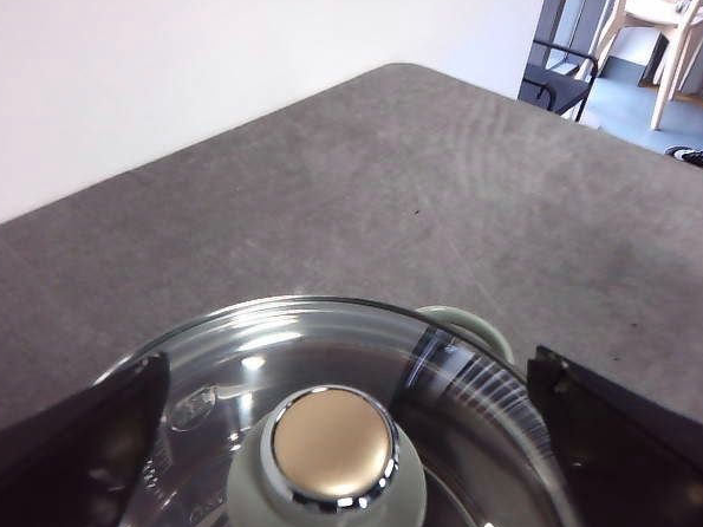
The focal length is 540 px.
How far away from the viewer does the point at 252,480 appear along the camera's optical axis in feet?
0.61

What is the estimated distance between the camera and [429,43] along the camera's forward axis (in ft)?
3.26

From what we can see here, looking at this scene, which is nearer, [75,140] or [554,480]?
[554,480]

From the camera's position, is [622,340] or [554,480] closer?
[554,480]

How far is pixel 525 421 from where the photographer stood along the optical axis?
26.1 centimetres

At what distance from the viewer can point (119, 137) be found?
59.3 cm

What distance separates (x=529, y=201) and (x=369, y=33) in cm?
39.7

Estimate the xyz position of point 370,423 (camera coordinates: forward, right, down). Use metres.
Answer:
(0.182, 0.006, 0.054)

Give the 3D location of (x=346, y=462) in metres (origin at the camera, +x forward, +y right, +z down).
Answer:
(0.171, -0.001, 0.063)

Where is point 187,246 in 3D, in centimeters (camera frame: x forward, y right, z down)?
(52.6, -16.1, -1.7)

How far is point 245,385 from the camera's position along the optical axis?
0.26 metres

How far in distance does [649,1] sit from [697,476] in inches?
116.51

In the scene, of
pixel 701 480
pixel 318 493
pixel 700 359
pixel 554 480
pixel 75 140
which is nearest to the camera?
pixel 701 480

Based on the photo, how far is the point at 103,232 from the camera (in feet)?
1.75

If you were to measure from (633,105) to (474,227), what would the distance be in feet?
8.50

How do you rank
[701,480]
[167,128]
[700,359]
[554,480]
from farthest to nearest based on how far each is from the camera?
[167,128] → [700,359] → [554,480] → [701,480]

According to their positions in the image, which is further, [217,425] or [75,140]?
[75,140]

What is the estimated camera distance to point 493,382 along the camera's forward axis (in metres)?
0.27

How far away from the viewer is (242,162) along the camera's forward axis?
64.6 centimetres

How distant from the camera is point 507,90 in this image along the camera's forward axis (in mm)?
1424

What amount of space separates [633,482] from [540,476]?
169 mm

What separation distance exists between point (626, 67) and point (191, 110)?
295.7 cm

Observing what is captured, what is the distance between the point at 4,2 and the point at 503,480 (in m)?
0.52
